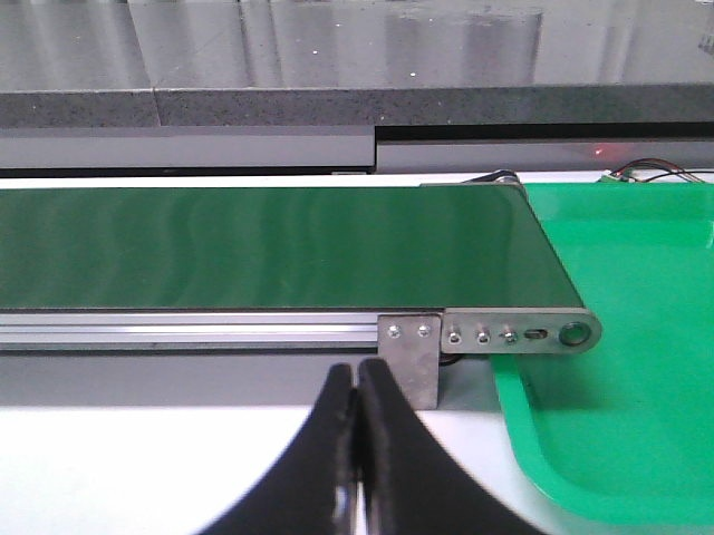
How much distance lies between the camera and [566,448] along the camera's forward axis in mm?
289

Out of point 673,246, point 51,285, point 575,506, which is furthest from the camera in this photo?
point 673,246

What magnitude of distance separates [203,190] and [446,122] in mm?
263

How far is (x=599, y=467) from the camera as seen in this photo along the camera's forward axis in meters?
0.280

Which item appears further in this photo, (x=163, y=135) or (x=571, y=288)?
(x=163, y=135)

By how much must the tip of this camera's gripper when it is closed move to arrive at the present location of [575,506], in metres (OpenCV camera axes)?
(0.089, 0.073, 0.114)

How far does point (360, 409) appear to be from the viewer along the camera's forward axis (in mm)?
92

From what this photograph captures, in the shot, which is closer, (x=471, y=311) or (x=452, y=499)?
(x=452, y=499)

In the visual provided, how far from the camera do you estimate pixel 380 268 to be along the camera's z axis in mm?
318

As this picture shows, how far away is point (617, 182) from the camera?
0.495 metres

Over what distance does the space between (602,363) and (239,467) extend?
0.224 meters

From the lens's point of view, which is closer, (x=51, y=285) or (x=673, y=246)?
(x=51, y=285)

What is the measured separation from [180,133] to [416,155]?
0.249m

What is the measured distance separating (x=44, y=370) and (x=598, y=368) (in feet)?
1.131

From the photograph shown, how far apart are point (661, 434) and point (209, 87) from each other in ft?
1.554

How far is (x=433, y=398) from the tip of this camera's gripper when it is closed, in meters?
0.205

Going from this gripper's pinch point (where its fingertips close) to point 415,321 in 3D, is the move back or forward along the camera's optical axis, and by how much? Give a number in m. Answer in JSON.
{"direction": "forward", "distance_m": 0.168}

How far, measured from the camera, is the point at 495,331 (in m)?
0.282

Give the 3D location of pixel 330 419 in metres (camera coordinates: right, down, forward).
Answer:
(-0.004, 0.026, 0.088)

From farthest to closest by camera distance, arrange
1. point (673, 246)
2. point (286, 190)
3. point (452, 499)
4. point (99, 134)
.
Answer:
point (99, 134)
point (673, 246)
point (286, 190)
point (452, 499)

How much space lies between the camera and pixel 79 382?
0.340m

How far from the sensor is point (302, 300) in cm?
29.2

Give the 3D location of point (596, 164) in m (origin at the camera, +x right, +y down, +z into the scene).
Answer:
(0.260, -0.097, 0.592)

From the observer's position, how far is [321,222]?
14.42 inches

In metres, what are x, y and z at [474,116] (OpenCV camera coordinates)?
(0.120, -0.137, 0.548)

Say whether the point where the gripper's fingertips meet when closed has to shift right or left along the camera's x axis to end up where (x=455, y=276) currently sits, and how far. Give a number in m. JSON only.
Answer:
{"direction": "right", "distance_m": 0.054}

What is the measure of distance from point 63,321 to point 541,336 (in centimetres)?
24.9
